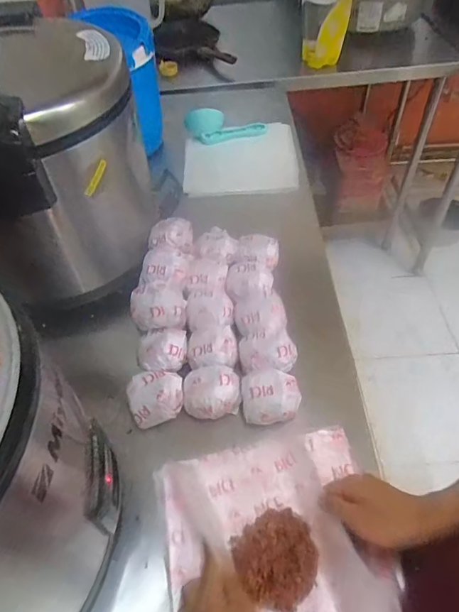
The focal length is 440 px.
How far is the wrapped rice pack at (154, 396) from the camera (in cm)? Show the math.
Opposite edges: (151, 371), (151, 428)
Actual size: about 8.2 cm
Size in the image = 428 - 371 = 57 px
Distance from the camera = focal length * actual size / size in the image = 440 * 8.2 / 57 = 63.3 cm
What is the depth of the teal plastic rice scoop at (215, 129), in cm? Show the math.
Opposite edges: (185, 126), (266, 126)
Actual size: about 20.3 cm
Size in the image = 266 - 185 = 81 px
Distance from the camera = focal length * actual size / size in the image = 440 * 20.3 / 81 = 110.3 cm
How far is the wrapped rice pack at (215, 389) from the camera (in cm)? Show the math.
Opposite edges: (183, 392), (240, 392)
Actual size: about 8.2 cm
Size in the image = 240 - 183 = 57 px
Distance from the camera = focal length * actual size / size in the image = 440 * 8.2 / 57 = 63.3 cm
